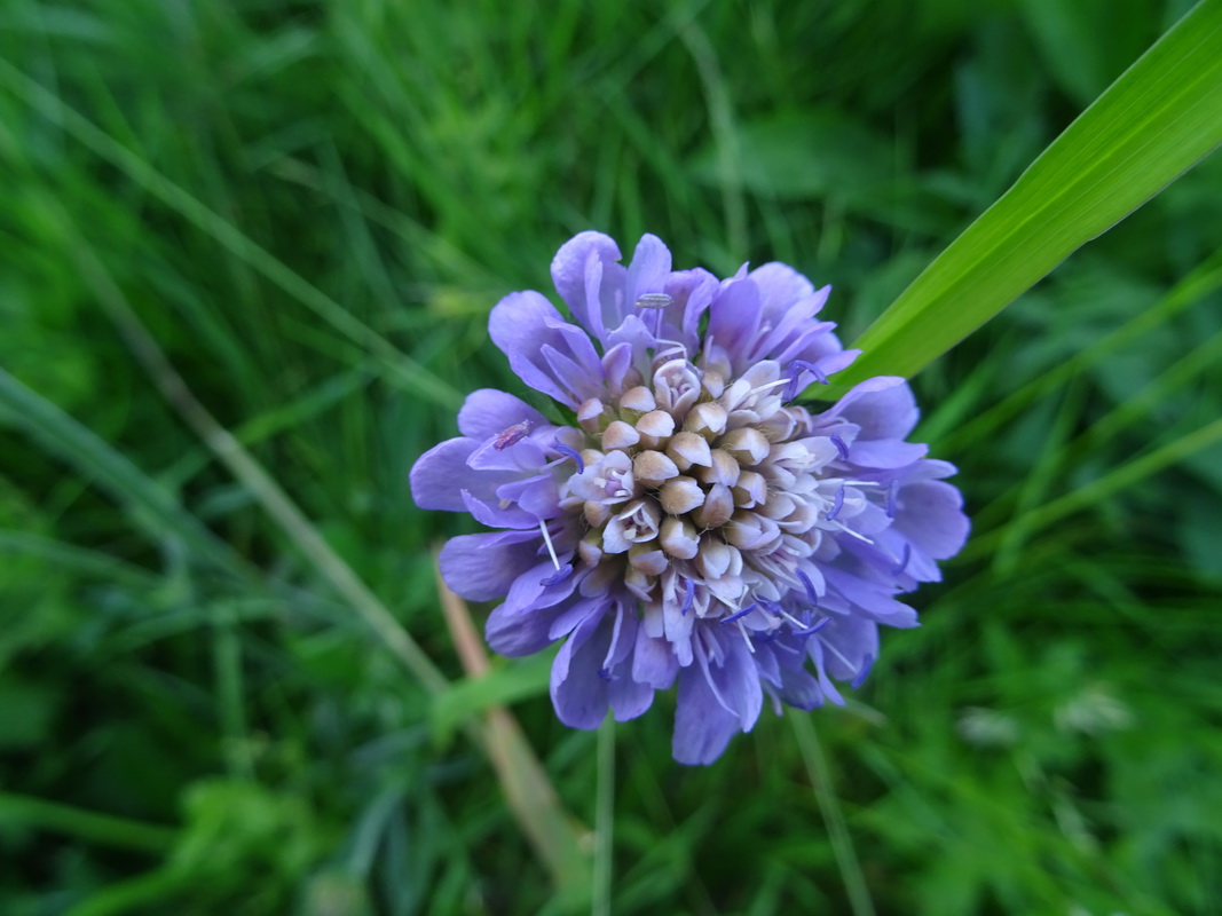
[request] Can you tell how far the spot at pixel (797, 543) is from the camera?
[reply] 68 millimeters
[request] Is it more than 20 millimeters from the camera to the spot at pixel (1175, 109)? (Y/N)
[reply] Y
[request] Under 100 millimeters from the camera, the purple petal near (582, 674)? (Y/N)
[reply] Y
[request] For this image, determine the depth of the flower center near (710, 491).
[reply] 69 millimeters
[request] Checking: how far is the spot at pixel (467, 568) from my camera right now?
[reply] 67 millimeters
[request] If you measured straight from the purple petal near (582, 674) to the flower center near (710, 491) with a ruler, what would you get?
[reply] 13 millimeters
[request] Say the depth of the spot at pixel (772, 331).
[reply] 73 millimeters
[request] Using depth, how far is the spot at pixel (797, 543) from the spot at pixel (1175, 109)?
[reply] 29 millimeters
